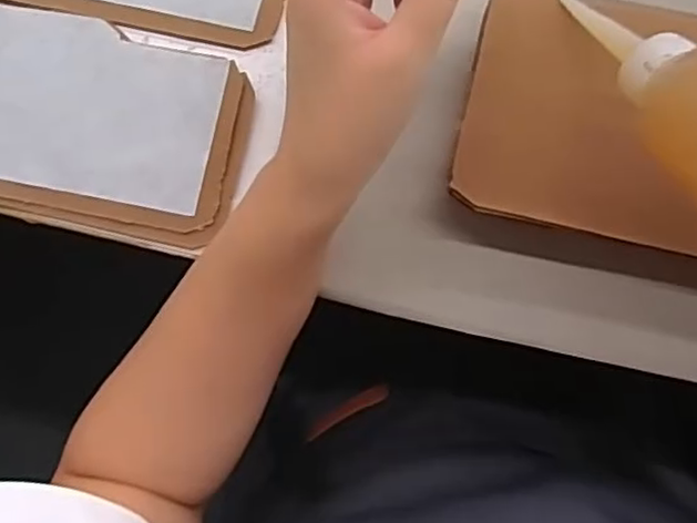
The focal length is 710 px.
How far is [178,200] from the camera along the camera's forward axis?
358 mm

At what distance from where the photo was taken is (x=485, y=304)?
1.176 ft

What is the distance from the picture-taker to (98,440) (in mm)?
363

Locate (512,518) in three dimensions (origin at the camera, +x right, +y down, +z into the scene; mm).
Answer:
(69, 108, 336)

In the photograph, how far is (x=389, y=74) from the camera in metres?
0.263

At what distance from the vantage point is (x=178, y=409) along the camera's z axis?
0.348 meters

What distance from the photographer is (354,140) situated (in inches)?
10.81

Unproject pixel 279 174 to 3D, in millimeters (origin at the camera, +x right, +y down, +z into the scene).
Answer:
(-29, -37, 284)

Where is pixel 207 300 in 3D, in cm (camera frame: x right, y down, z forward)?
(-6.6, 1.6, 32.7)

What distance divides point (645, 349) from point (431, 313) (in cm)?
9.6

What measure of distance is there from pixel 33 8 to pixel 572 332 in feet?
1.065

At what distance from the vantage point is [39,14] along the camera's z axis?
1.179 feet

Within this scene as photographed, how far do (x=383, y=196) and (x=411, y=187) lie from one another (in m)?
0.014

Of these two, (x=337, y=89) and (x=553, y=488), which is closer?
(x=337, y=89)

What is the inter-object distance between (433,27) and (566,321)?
0.542 feet

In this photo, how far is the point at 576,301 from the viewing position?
0.353m

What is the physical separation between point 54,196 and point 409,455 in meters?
0.249

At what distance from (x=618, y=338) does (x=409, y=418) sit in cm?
15.2

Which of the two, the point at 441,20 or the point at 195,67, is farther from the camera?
the point at 195,67

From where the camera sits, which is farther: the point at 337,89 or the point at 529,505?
the point at 529,505

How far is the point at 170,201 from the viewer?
1.176ft
